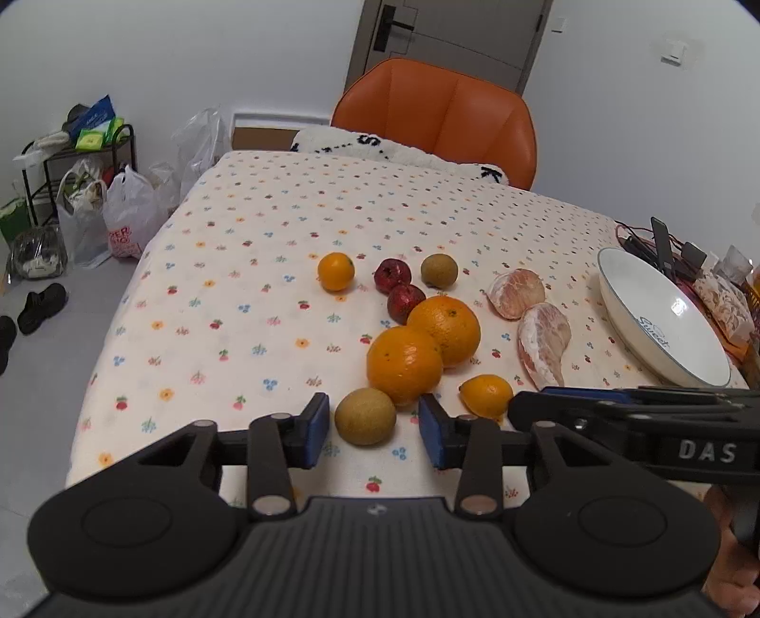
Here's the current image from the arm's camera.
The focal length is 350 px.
| sensor-to-small orange distance (meters) | 0.225 |
| camera range to the worktop (meters) | 0.276 |
| the small orange width across (meters) | 0.024 |
| farther target (the white plate, the brown fruit) | white plate |
